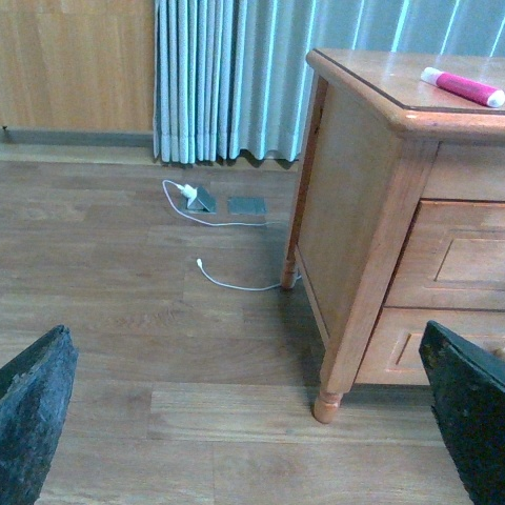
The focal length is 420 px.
in-plane offset from the tool axis to the marker = right: 10.4 in, up: 0.1 in
fingertip plane to the marker = 14.0 in
